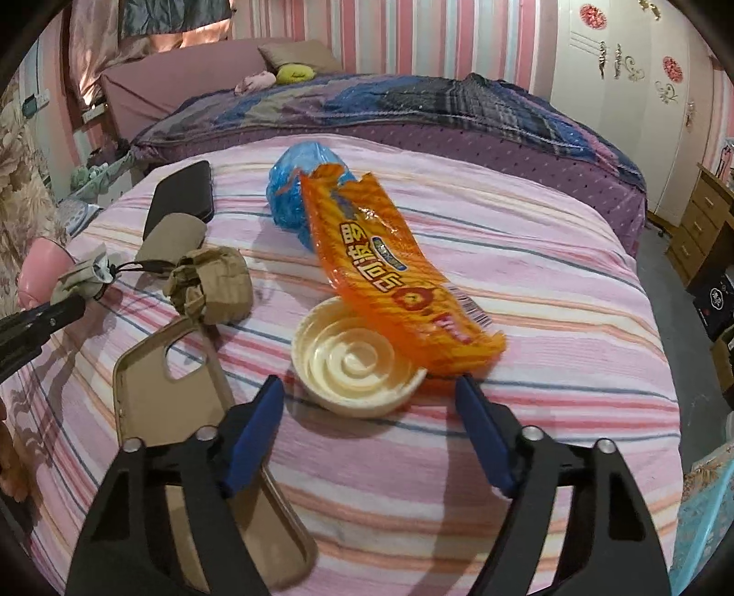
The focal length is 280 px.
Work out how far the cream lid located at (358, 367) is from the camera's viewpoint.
12.0 cm
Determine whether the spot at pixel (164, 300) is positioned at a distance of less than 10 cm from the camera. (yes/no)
No
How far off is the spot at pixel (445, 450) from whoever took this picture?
10.3 cm
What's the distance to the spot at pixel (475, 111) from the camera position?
58.0 cm
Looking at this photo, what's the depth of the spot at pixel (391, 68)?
191.4 cm
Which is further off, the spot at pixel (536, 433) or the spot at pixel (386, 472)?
The spot at pixel (386, 472)
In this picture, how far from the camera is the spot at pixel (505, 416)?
8.0 cm
